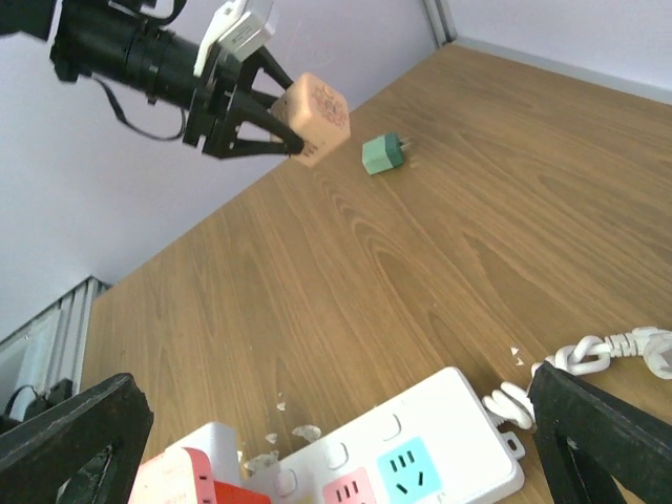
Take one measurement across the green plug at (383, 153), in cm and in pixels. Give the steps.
Physical span ≈ 4.4 cm
Opposite edges: (378, 136), (389, 169)
Apparent span = sqrt((389 - 378)^2 + (169 - 136)^2) = 35 px
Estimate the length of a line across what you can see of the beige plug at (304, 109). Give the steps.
Physical span ≈ 6.9 cm
Opposite edges: (287, 89), (335, 148)
Apparent span = sqrt((335 - 287)^2 + (148 - 89)^2) = 76 px
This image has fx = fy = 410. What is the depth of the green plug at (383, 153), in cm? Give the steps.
Distance = focal length * physical span / apparent span = 410 * 4.4 / 35 = 51.5 cm
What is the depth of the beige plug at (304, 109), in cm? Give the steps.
Distance = focal length * physical span / apparent span = 410 * 6.9 / 76 = 37.2 cm
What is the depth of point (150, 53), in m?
0.323
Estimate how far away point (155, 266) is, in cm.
63.1
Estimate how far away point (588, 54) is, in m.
0.448
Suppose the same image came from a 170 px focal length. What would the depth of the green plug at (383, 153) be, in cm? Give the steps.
Distance = focal length * physical span / apparent span = 170 * 4.4 / 35 = 21.4 cm
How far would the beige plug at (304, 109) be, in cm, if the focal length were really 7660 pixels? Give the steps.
Distance = focal length * physical span / apparent span = 7660 * 6.9 / 76 = 695.4 cm
